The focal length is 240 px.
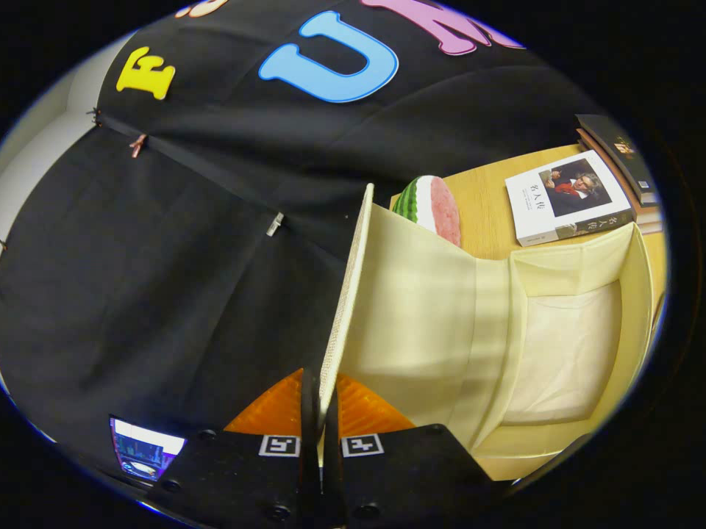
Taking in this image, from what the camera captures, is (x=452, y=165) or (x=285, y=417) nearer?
(x=285, y=417)

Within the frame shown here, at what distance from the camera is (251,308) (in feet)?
2.739

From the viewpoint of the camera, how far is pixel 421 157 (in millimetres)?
662

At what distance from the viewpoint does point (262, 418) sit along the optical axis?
0.252 ft

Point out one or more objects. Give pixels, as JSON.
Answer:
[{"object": "storage box", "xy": [568, 353]}]

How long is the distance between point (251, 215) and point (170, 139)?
0.535m

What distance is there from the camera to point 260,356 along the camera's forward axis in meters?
0.807

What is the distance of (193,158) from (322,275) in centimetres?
78.2

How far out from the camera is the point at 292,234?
989mm

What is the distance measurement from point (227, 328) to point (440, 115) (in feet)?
3.439

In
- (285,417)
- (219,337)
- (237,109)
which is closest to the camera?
(285,417)

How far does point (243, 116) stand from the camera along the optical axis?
0.568 metres

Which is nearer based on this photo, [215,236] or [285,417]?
[285,417]

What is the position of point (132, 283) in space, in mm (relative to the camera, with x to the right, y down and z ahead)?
(-741, 65, 560)

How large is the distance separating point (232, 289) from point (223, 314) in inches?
4.55

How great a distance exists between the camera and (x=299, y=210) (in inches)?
37.91

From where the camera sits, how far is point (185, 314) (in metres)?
0.671

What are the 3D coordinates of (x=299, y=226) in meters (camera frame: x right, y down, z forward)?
(-0.222, -0.185, 0.989)
